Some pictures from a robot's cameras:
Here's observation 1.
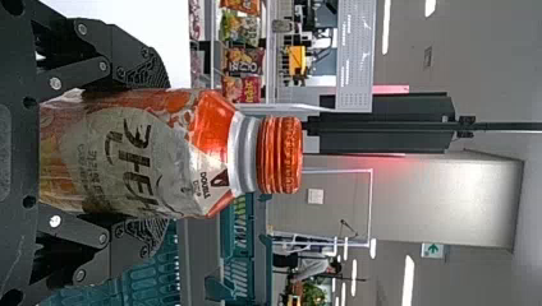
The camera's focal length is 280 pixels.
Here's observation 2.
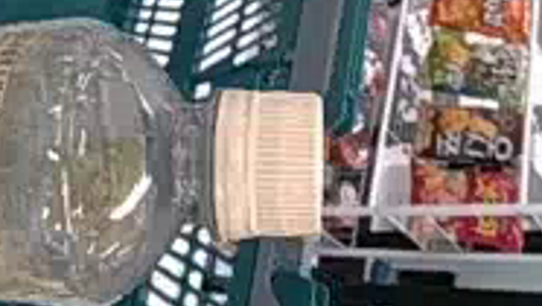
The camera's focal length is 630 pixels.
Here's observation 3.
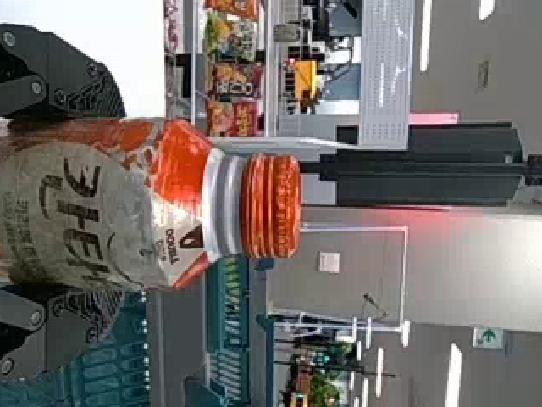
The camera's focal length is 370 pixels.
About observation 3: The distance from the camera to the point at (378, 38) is 1.45 metres.
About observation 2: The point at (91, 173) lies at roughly 0.14 metres from the camera.
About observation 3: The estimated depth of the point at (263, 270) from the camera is 0.57 metres.
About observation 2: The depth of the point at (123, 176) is 0.14 metres.
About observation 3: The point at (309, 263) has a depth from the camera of 2.37 metres.
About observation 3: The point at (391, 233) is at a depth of 2.26 metres.
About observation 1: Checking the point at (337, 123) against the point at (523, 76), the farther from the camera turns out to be the point at (523, 76).
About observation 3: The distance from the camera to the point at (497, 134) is 1.50 metres.
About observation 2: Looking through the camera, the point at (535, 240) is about 1.52 metres away.
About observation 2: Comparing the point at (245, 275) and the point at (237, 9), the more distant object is the point at (237, 9).
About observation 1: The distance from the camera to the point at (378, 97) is 1.58 metres.
